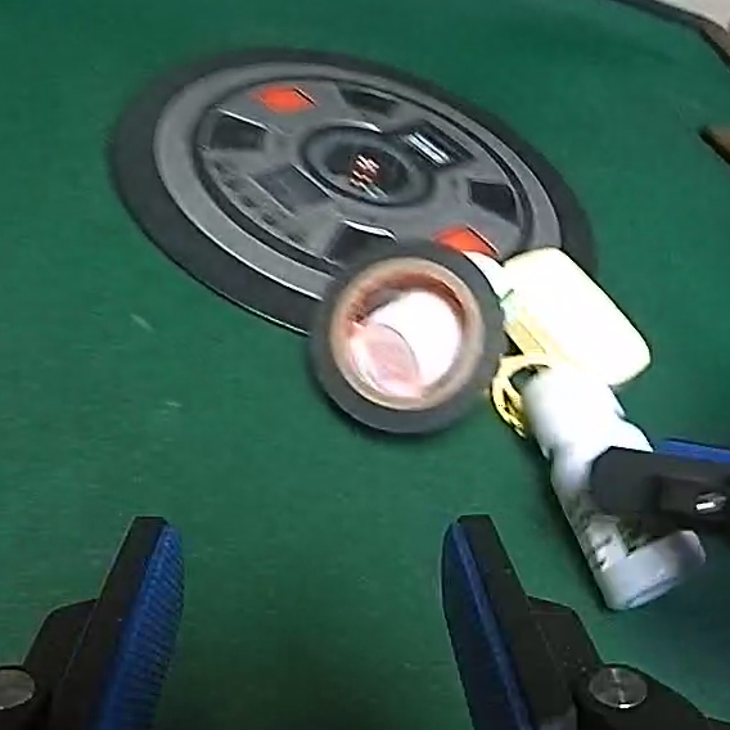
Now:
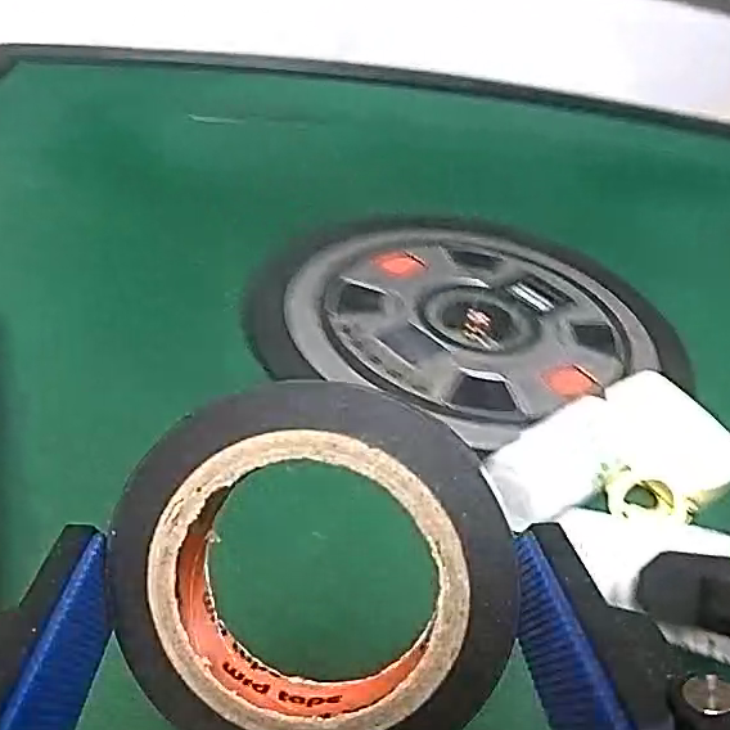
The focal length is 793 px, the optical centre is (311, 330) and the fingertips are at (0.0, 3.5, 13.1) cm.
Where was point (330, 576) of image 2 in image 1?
[183, 448]
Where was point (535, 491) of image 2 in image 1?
[418, 358]
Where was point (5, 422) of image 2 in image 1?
out of view
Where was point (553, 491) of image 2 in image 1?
[439, 361]
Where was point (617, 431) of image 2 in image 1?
[519, 313]
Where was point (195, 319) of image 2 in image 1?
[56, 148]
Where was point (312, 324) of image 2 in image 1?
[183, 158]
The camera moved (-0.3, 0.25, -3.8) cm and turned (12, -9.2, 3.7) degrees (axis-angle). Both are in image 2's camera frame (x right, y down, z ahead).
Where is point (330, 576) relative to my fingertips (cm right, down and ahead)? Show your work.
Match in image 1: (183, 448)
Lens distortion: too large to triangulate
Depth ~ 26.1 cm
Right of the camera ~ 0.7 cm
Down from the camera ~ 8.4 cm
Offset = (right, down, depth) - fingertips = (0.7, 8.4, 26.1) - (0.0, 3.5, 13.1) = (0.7, 4.9, 13.0) cm
Is that point where the fingertips would close? no
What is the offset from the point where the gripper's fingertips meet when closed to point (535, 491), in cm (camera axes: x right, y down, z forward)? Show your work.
Match in image 1: (418, 358)
Lens distortion: too large to triangulate
Depth ~ 26.9 cm
Right of the camera ~ 7.9 cm
Down from the camera ~ 5.7 cm
Offset = (right, down, depth) - fingertips = (7.9, 5.7, 26.9) - (0.0, 3.5, 13.1) = (7.9, 2.2, 13.8) cm
Is that point where the fingertips would close? no
